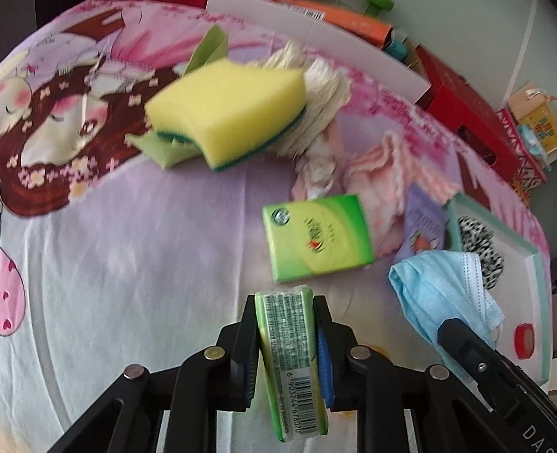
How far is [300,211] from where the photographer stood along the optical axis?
0.164 metres

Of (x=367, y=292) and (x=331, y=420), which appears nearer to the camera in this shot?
(x=331, y=420)

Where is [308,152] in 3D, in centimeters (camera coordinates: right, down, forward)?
(2.1, -5.2, 17.9)

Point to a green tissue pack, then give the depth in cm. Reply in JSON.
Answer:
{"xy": [291, 366], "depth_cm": 9.4}

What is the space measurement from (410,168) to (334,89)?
102 mm

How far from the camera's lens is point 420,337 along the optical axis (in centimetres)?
18.7

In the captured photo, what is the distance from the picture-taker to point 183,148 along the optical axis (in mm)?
167

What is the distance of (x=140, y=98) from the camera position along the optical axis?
19.2cm

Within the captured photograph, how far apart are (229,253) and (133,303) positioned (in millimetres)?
68

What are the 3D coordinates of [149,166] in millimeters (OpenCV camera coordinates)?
(-92, -43, 169)

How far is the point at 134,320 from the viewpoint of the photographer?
0.423 feet

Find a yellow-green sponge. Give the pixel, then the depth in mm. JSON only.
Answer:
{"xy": [228, 112], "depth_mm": 123}

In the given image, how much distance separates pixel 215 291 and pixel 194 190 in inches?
2.77

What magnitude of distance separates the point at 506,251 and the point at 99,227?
49.1 cm

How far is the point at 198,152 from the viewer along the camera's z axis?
17.5 centimetres

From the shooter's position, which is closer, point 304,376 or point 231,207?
point 304,376

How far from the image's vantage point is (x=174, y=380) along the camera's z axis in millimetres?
70

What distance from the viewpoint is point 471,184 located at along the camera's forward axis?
32.8cm

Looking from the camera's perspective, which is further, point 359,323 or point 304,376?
point 359,323
